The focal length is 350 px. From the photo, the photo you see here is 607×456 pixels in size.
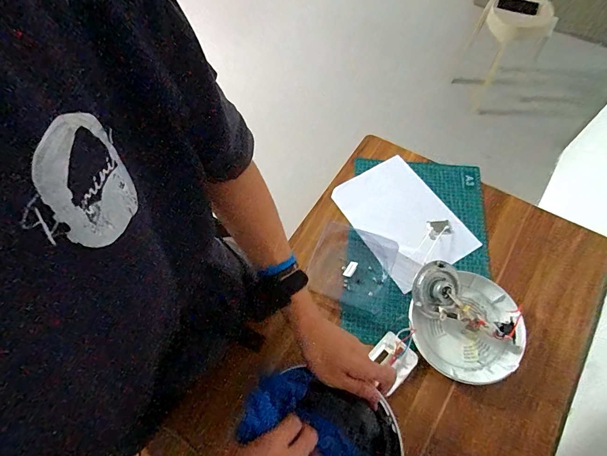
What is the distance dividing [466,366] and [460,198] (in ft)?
1.216

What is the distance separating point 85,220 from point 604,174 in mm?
2071

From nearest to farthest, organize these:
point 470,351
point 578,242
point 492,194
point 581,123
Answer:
point 470,351 < point 578,242 < point 492,194 < point 581,123

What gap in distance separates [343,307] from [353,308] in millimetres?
20

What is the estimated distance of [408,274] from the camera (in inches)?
28.22

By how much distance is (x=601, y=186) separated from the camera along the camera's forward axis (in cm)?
163.0

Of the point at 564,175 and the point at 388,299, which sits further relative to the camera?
the point at 564,175

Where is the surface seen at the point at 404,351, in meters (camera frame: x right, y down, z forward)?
(0.188, 0.229, 0.645)

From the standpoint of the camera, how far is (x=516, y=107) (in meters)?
1.721

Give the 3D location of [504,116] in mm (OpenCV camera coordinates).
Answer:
(1020, -568, 1758)

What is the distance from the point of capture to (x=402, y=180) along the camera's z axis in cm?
81.6

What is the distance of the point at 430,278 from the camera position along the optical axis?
65.6 cm

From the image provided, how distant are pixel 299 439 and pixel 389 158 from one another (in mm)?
646

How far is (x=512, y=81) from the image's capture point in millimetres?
1745

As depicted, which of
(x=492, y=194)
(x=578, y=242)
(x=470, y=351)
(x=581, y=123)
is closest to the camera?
(x=470, y=351)

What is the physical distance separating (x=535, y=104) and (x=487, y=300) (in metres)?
1.486

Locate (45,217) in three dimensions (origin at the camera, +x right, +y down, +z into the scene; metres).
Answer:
(-0.158, -0.007, 0.213)

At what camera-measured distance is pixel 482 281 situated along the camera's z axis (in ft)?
2.227

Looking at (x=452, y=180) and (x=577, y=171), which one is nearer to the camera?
(x=452, y=180)

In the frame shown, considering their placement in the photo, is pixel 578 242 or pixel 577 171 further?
pixel 577 171

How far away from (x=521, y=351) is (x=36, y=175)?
2.379ft

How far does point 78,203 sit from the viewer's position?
0.722 ft

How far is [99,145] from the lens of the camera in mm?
225
